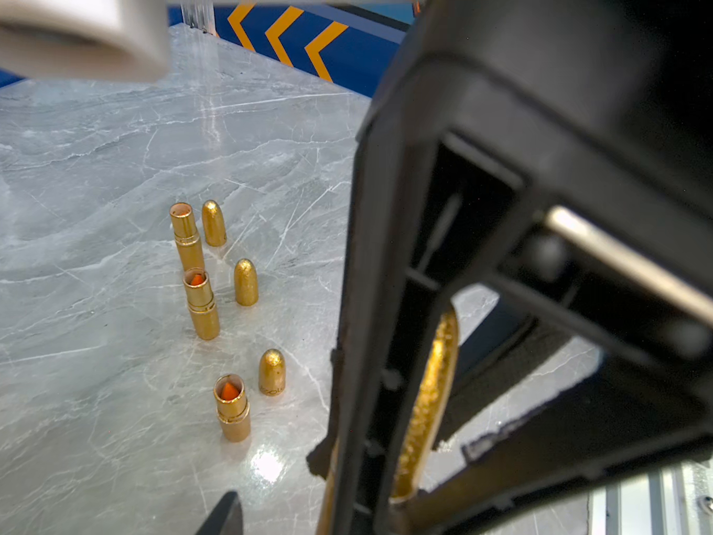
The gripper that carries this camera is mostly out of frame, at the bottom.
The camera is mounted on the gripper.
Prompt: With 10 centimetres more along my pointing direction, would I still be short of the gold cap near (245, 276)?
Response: yep

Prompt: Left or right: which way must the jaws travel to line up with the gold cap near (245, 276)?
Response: Should be left.

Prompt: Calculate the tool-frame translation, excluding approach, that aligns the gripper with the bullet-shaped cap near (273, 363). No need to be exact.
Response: The gripper should go 4 centimetres left and 5 centimetres down.

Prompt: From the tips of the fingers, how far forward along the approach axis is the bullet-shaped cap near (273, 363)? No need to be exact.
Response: Something like 13 centimetres.

